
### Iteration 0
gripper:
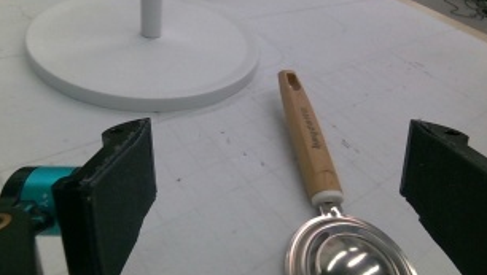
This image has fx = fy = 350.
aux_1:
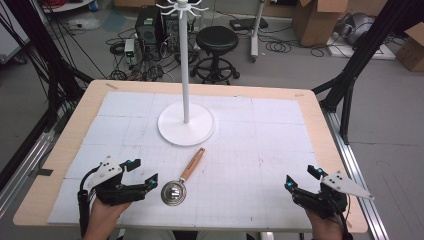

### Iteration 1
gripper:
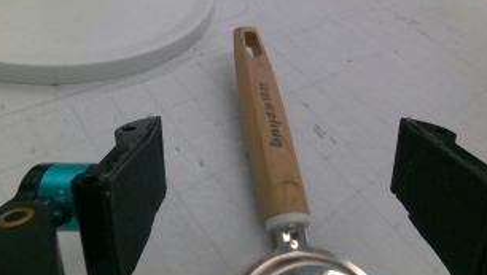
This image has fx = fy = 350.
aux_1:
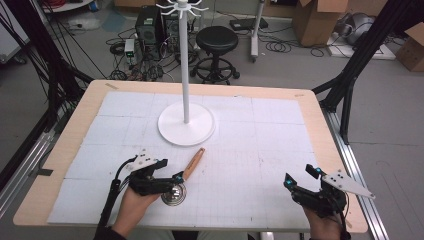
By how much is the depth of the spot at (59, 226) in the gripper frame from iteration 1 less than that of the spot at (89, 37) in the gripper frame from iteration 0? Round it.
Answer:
23 cm
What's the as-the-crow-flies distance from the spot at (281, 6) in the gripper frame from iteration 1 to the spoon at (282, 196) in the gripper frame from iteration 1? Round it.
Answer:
approx. 19 cm
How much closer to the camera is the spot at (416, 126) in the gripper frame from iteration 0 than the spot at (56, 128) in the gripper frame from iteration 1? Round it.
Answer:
7 cm
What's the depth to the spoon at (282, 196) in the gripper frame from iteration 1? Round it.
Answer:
approx. 15 cm
